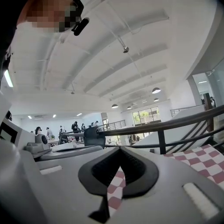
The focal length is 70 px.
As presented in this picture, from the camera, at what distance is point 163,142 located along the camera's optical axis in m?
0.487

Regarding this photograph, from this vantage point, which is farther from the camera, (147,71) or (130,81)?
(130,81)

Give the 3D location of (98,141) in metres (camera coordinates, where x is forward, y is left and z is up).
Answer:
(0.801, 0.180, -0.372)

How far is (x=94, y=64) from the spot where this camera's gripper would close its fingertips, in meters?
3.318

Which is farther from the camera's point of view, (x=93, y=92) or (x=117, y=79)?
(x=93, y=92)

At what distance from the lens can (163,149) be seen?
18.85 inches

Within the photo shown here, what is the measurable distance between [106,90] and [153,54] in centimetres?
360.9

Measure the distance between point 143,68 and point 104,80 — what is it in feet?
7.551

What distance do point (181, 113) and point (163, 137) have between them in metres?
1.629

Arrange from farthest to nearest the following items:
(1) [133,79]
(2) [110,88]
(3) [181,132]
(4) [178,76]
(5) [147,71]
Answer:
1. (2) [110,88]
2. (1) [133,79]
3. (5) [147,71]
4. (4) [178,76]
5. (3) [181,132]

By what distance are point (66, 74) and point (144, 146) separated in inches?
150.13

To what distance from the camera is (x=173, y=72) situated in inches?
88.48

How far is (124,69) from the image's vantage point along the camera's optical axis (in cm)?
303.7

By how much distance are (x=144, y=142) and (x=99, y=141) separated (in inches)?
61.87

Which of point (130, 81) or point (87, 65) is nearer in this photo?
point (87, 65)

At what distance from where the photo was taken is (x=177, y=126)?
1.374ft

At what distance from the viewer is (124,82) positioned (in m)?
4.052

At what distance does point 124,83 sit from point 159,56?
2.498 metres

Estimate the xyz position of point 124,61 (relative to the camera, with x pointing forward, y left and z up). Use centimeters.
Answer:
(261.0, -53.6, 237.8)

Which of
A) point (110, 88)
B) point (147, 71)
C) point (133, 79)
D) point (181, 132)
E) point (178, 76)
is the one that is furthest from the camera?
point (110, 88)

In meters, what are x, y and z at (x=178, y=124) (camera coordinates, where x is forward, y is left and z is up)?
(0.410, -0.577, -0.110)

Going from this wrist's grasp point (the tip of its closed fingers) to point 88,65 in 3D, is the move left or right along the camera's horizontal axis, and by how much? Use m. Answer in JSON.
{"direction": "left", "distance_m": 1.076}

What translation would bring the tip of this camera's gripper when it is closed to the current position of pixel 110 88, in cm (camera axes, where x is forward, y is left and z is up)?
(451.5, 13.8, 172.6)

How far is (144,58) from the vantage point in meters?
2.331

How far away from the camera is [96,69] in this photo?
2863mm

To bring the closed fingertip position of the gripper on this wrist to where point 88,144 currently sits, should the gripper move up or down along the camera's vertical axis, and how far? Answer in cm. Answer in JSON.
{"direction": "down", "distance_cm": 39.6}

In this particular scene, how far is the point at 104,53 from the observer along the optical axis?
2084 millimetres
